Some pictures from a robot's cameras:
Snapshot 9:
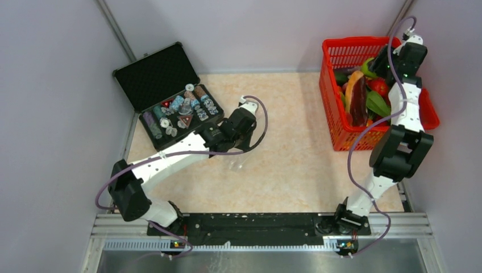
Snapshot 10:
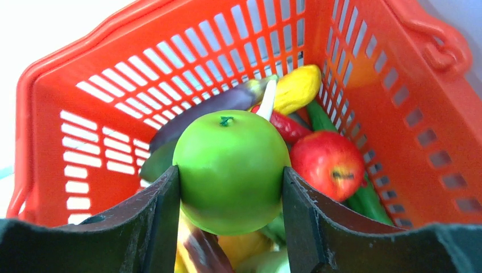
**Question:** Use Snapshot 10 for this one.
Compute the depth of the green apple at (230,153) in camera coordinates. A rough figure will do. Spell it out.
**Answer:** Five inches.

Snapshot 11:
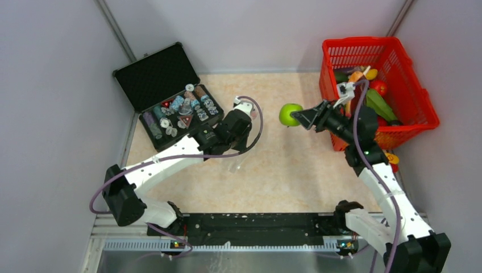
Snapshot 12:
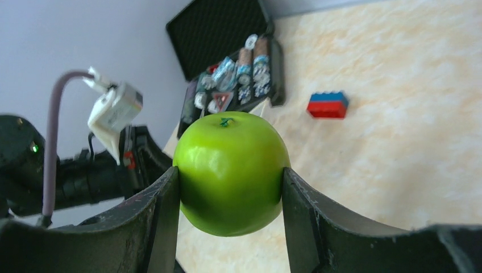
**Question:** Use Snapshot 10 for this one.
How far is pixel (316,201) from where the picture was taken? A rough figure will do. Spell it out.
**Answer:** Four inches.

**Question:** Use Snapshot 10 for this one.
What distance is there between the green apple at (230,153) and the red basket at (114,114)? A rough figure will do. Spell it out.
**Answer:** Nine inches.

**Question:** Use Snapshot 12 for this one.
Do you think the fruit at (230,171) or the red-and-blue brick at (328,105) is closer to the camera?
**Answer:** The fruit.

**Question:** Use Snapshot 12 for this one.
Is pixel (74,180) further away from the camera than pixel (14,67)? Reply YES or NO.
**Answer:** NO.

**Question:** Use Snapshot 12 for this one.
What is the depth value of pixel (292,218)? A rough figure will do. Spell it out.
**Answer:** Four inches.

